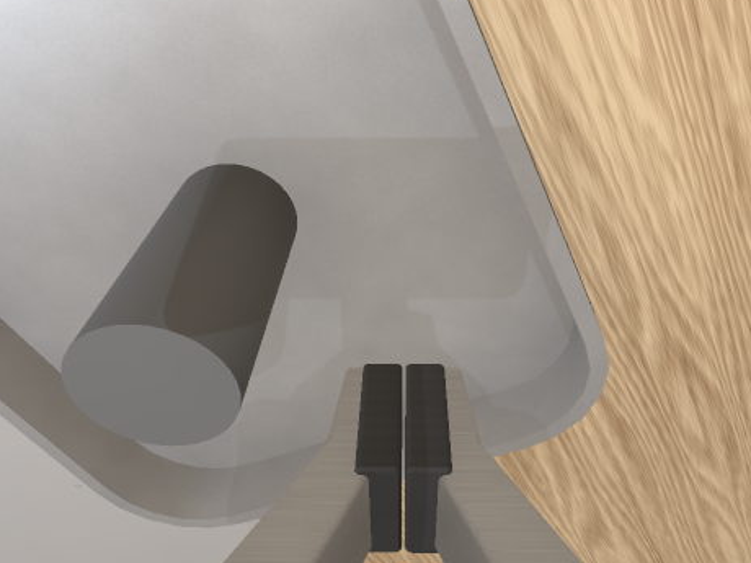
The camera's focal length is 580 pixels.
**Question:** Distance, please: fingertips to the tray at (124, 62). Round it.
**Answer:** 11 cm

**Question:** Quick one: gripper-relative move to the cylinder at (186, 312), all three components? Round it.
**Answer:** Left by 4 cm, up by 1 cm, forward by 1 cm

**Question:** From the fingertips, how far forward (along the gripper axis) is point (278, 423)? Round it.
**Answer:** 8 cm

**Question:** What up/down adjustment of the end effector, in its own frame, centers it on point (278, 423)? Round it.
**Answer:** Down by 10 cm

